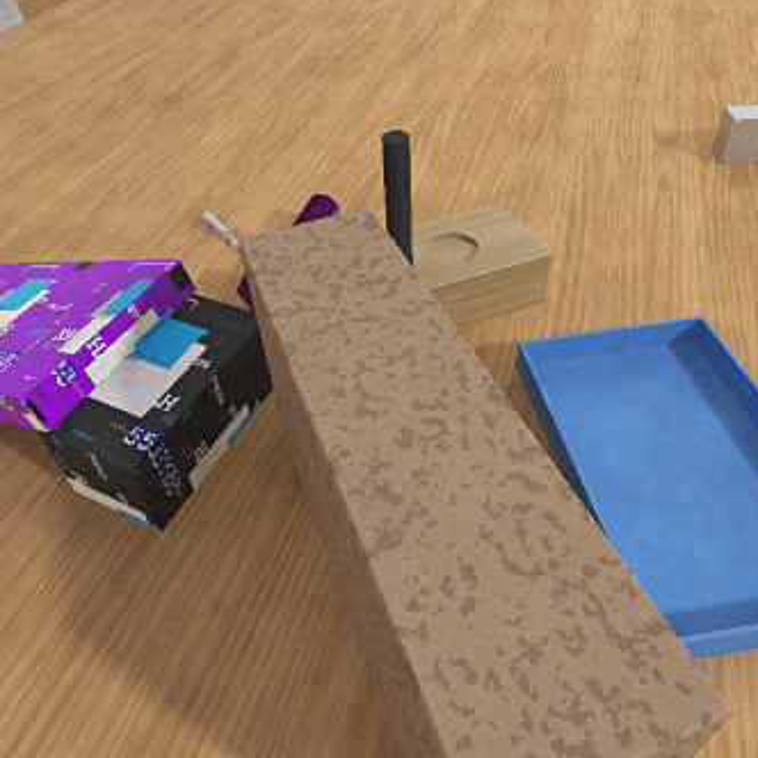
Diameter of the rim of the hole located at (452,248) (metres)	0.026m
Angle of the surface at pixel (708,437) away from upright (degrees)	90°
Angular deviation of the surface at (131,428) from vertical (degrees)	90°
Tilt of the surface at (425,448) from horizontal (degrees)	0°
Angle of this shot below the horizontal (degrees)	47°
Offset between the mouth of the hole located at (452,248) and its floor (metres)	0.003m
